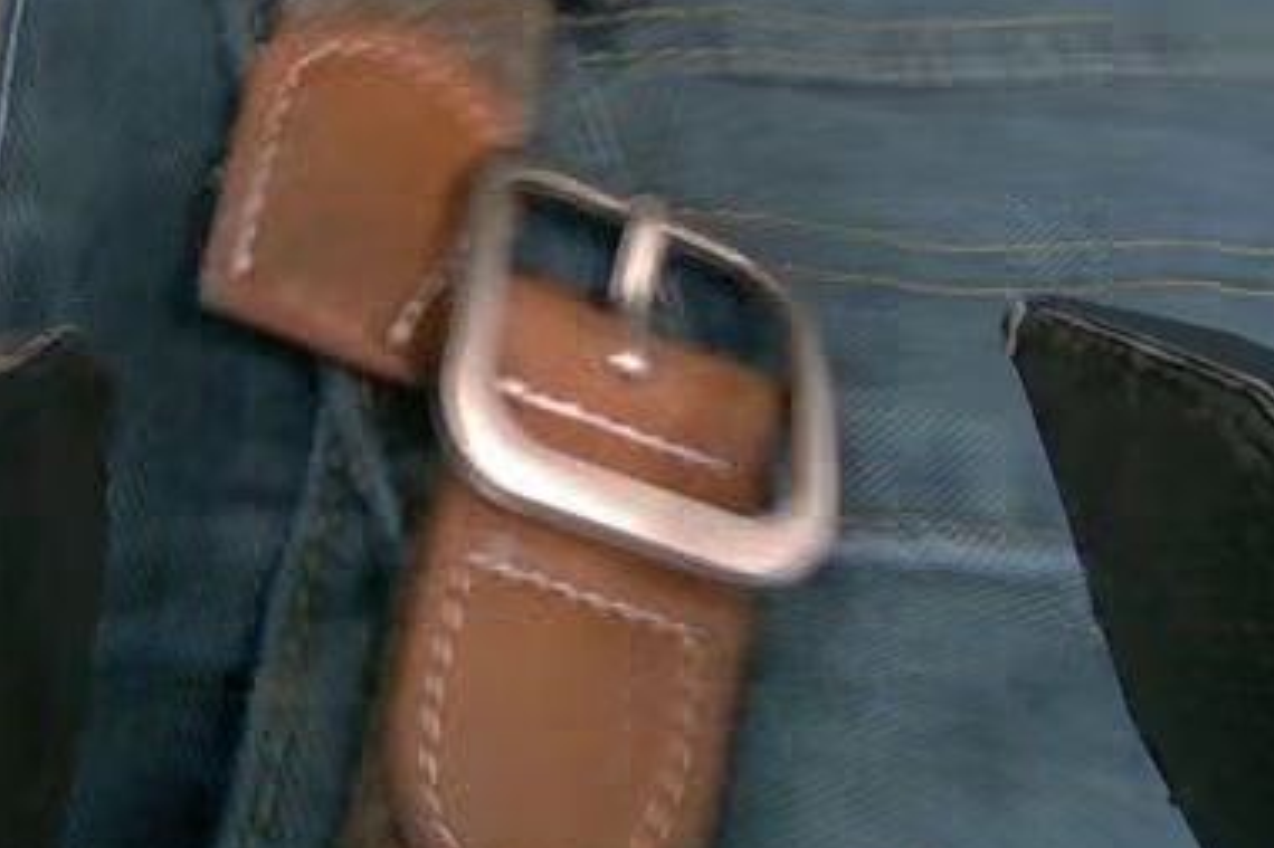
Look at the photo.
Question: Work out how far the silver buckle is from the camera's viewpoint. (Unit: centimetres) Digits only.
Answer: 11.8

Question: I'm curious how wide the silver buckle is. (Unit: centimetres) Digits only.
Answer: 3.8

